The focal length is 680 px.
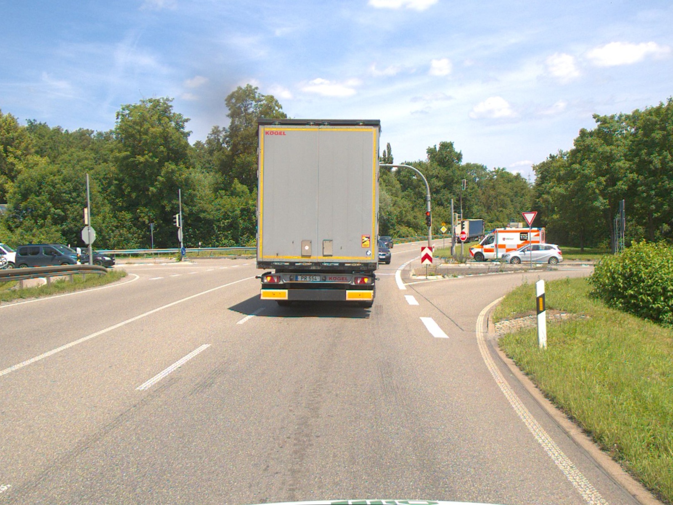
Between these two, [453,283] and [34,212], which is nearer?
[453,283]

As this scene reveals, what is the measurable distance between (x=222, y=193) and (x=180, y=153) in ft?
30.5

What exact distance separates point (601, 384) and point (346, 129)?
27.0 ft

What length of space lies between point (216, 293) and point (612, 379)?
15.3 m

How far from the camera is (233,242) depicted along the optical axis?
72.1 metres

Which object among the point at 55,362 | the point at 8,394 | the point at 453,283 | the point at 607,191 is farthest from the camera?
the point at 607,191

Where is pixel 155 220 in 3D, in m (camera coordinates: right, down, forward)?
(-17.49, -2.91, 65.82)

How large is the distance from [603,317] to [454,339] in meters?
3.27

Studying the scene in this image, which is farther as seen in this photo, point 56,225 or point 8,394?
point 56,225

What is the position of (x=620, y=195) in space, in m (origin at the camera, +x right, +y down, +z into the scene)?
(27.12, -5.15, 64.37)

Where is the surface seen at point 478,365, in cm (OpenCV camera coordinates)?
(189, 143, 903)

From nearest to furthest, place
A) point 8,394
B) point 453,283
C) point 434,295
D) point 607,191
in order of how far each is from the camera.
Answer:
point 8,394 → point 434,295 → point 453,283 → point 607,191

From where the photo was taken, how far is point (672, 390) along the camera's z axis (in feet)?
22.4

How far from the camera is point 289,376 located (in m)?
8.05

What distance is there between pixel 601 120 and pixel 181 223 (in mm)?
38719

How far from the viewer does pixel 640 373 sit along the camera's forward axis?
7648 millimetres

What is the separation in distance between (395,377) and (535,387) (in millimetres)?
1642

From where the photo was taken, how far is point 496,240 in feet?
182

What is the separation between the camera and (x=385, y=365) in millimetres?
8911

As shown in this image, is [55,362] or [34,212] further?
[34,212]

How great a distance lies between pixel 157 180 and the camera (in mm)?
68243

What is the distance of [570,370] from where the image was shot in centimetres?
802

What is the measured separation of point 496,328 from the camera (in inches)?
499
